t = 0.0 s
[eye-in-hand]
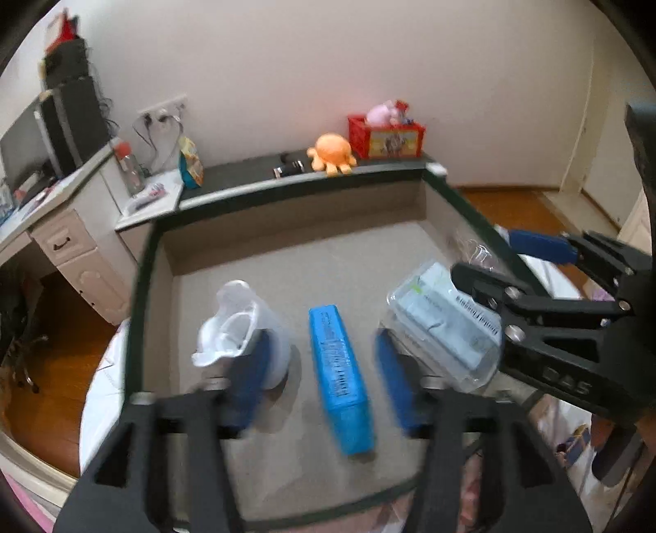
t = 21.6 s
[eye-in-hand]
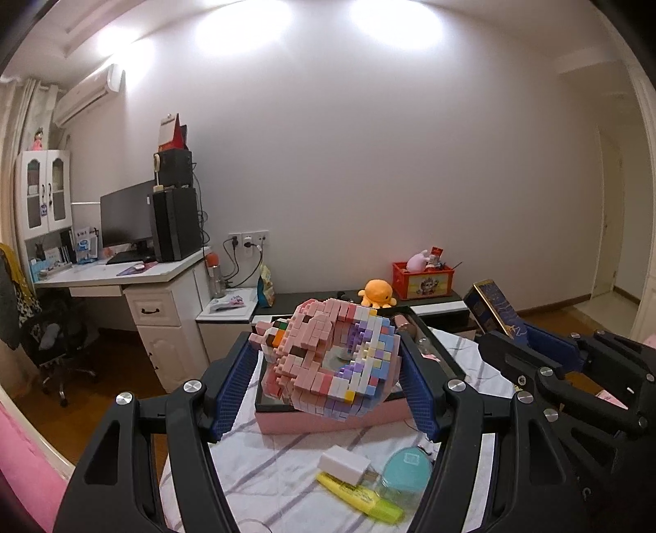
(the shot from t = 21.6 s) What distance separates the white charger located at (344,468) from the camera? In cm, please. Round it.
around 20 centimetres
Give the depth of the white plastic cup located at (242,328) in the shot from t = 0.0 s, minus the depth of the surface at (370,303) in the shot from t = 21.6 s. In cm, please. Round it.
-114 centimetres
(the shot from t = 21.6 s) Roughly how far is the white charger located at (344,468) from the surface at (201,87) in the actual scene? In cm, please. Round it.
around 184 centimetres
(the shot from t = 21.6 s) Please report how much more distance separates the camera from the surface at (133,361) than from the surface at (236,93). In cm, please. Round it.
around 19 centimetres
